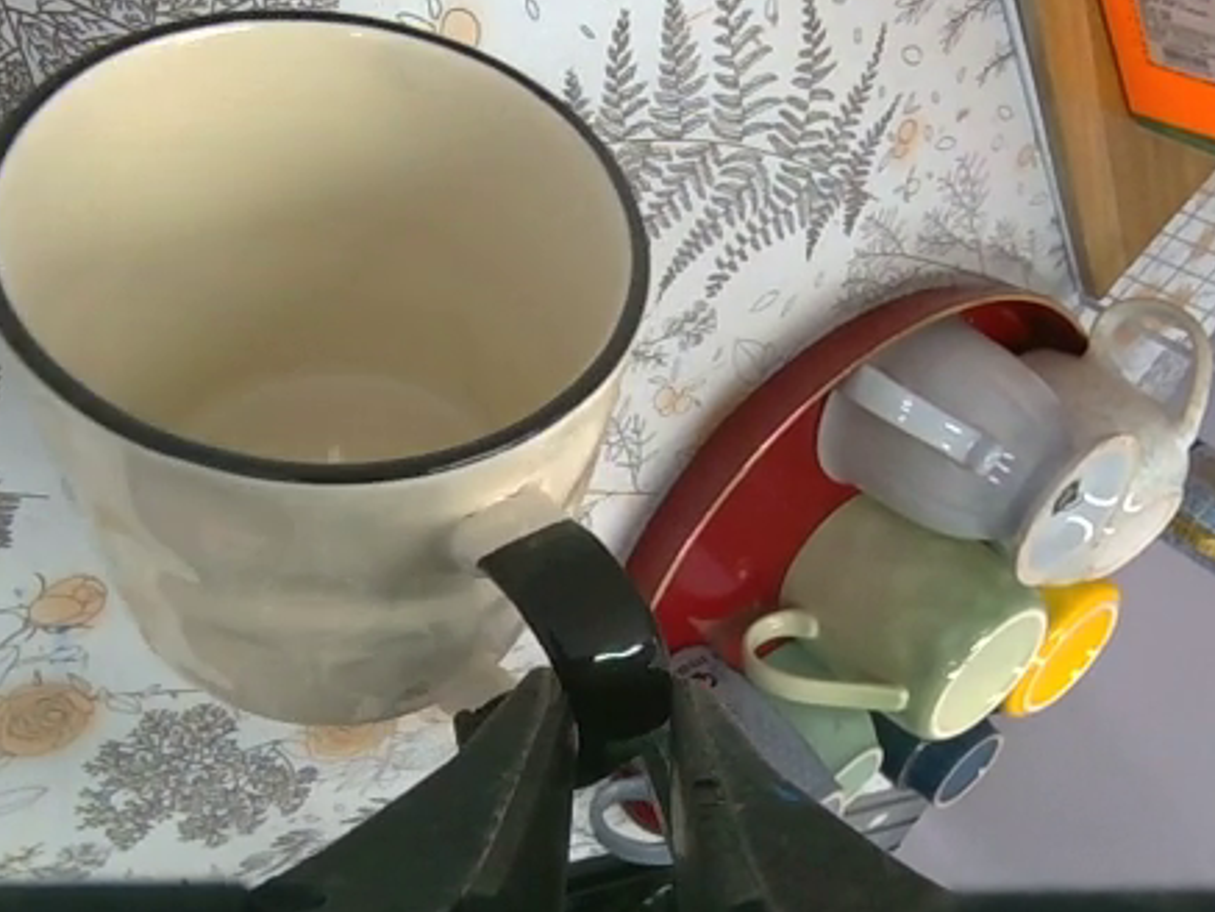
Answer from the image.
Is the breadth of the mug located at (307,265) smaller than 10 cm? Yes
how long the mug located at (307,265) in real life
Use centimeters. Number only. 10.3
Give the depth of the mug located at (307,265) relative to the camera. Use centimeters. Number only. 18.2
